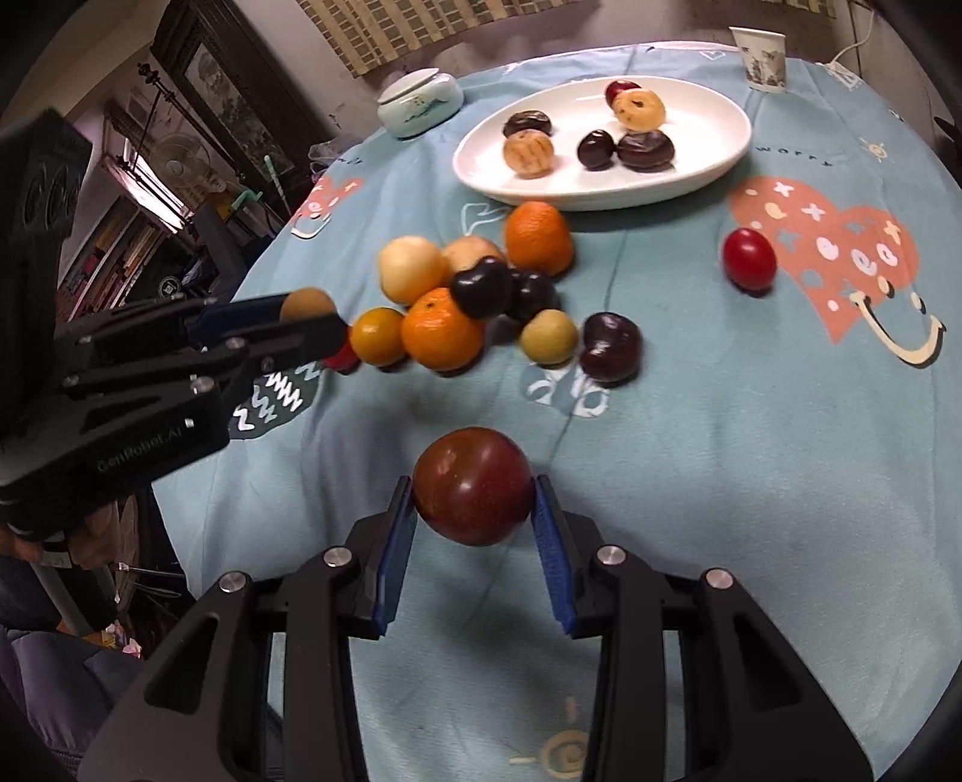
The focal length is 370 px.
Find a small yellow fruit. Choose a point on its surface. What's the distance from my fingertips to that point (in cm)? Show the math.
Where the fingertips would meet: at (479, 495), depth ≈ 12.9 cm
Small yellow fruit: at (549, 340), depth ≈ 16.8 cm
Ahead = object depth - fingertip depth = 16.8 - 12.9 = 3.9 cm
Right of the fingertips ≈ 3.2 cm
Down from the fingertips ≈ -6.1 cm
Distance = √(ahead² + right² + down²) = √(3.9² + 3.2² + (-6.1)²) = 7.9 cm
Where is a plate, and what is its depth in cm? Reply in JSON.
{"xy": [709, 129], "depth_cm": 20.1}
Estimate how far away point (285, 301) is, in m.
0.135
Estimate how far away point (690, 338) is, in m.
0.155
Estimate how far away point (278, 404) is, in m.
0.271
